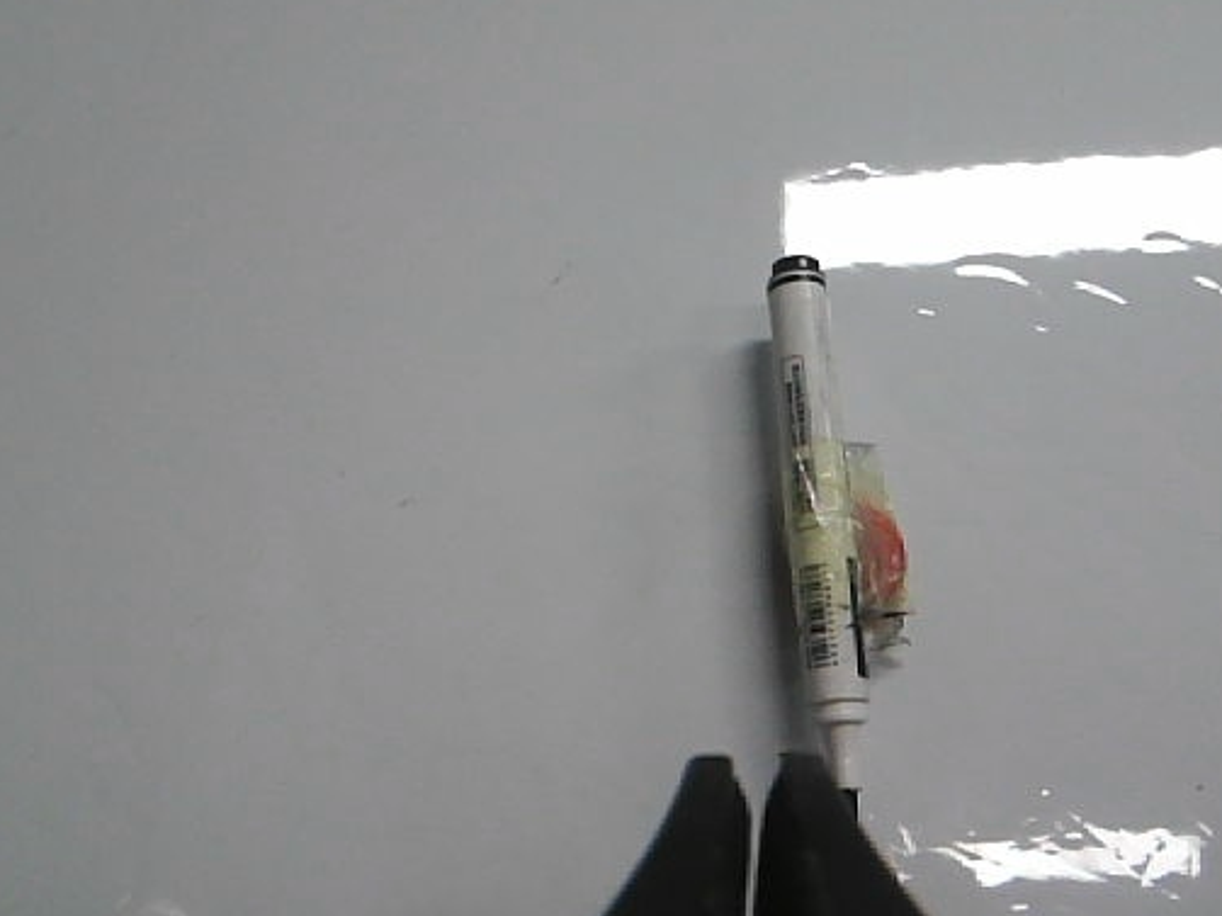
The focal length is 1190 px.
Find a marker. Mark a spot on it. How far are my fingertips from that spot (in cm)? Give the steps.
Where the fingertips would meet: at (751, 841), depth ≈ 11.6 cm
Marker: at (815, 482), depth ≈ 27.7 cm
Ahead = object depth - fingertip depth = 27.7 - 11.6 = 16.1 cm
Right of the fingertips ≈ 1.4 cm
Down from the fingertips ≈ -3.7 cm
Distance = √(ahead² + right² + down²) = √(16.1² + 1.4² + (-3.7)²) = 16.6 cm
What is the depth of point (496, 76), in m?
0.339
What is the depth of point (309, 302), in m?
0.315
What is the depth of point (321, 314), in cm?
31.4
